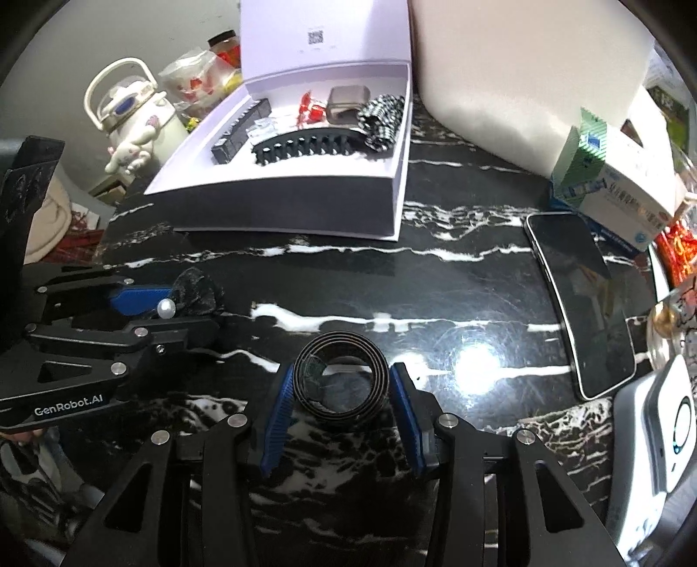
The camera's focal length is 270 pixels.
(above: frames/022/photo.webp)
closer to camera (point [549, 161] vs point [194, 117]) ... point [549, 161]
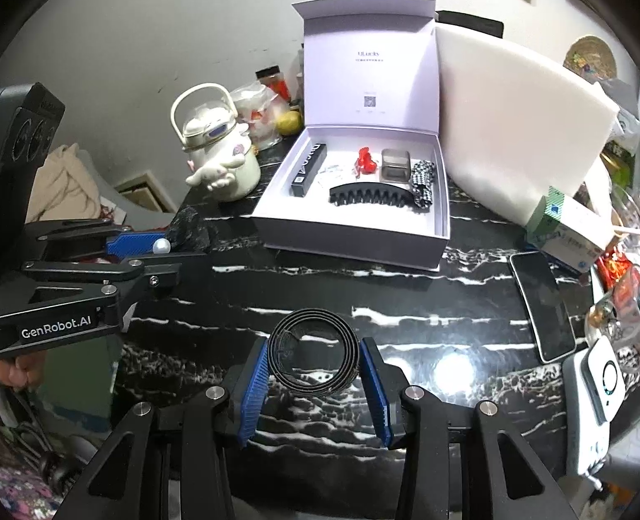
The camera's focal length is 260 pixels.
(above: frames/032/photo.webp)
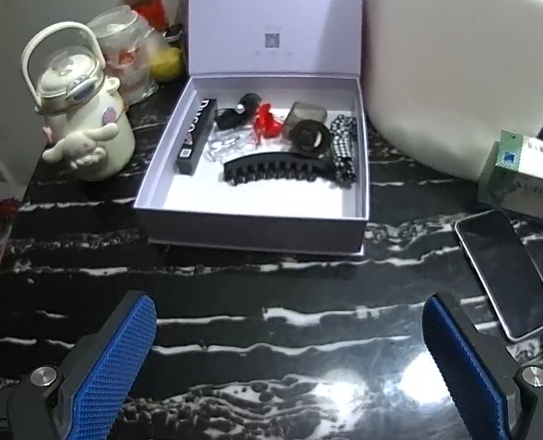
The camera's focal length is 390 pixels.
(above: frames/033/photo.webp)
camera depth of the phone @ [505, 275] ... 34 cm
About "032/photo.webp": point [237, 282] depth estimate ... 31 cm
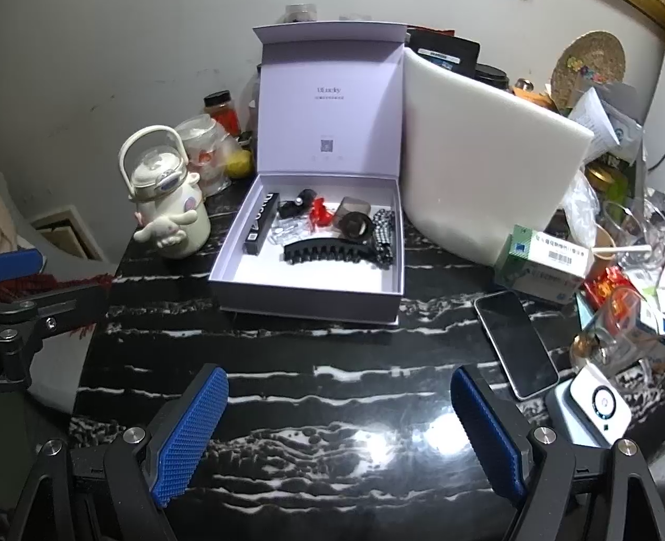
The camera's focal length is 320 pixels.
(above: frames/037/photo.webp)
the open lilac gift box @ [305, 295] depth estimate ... 35 cm
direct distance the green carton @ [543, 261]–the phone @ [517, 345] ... 11 cm
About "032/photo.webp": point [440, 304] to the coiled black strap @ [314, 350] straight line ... 14 cm
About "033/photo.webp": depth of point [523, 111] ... 32 cm
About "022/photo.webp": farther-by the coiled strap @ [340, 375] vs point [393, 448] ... 2 cm
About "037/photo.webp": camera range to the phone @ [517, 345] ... 34 cm
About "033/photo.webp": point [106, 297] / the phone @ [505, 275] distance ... 41 cm
